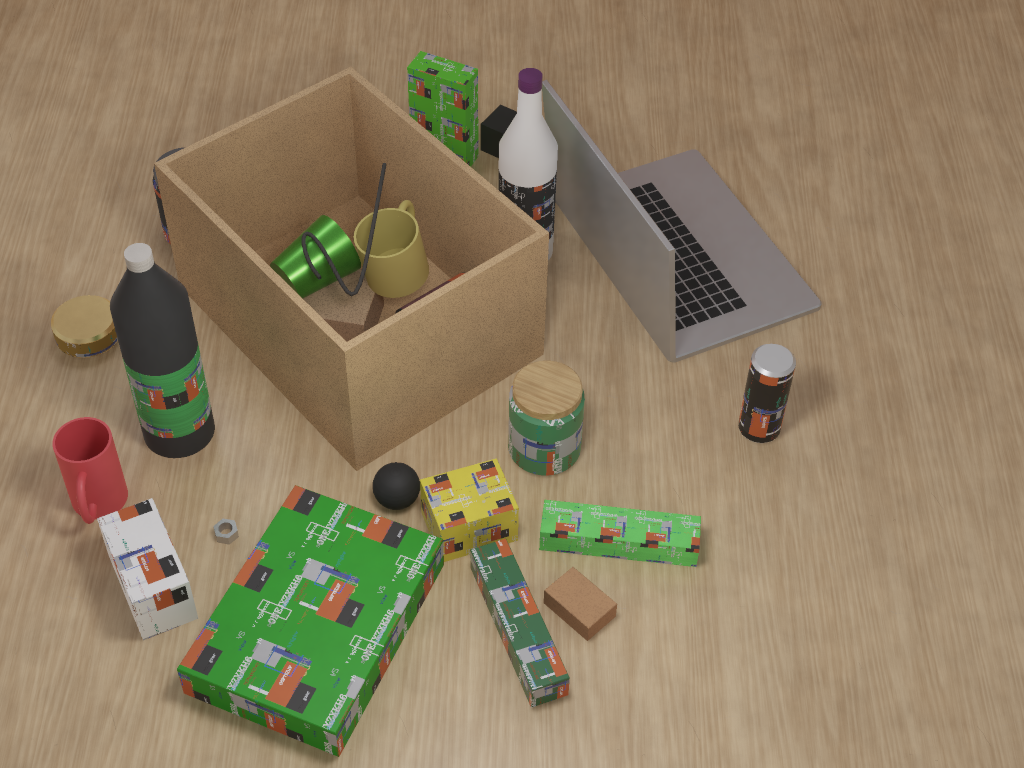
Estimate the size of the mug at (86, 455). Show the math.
Real size ~ 12.0 cm
Edge pixels: (75, 419), (106, 514)
Size in pixels = sqrt((106 - 75)**2 + (514 - 419)**2) = 100 px
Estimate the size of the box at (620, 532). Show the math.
Real size ~ 18.3 cm
Edge pixels: (541, 524), (699, 541)
Size in pixels = sqrt((699 - 541)**2 + (541 - 524)**2) = 159 px
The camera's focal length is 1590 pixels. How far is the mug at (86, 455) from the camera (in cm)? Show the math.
Distance = focal length * real size / size in pixels = 1590 * 12.0 / 100 = 190.8 cm
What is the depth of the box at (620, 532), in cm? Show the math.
Distance = focal length * real size / size in pixels = 1590 * 18.3 / 159 = 183.0 cm
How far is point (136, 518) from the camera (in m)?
1.786
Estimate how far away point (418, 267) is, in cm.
200.3
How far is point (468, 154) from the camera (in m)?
2.259
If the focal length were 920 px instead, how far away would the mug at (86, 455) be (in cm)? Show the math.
Distance = focal length * real size / size in pixels = 920 * 12.0 / 100 = 110.4 cm
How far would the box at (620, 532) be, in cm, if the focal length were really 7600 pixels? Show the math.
Distance = focal length * real size / size in pixels = 7600 * 18.3 / 159 = 874.7 cm
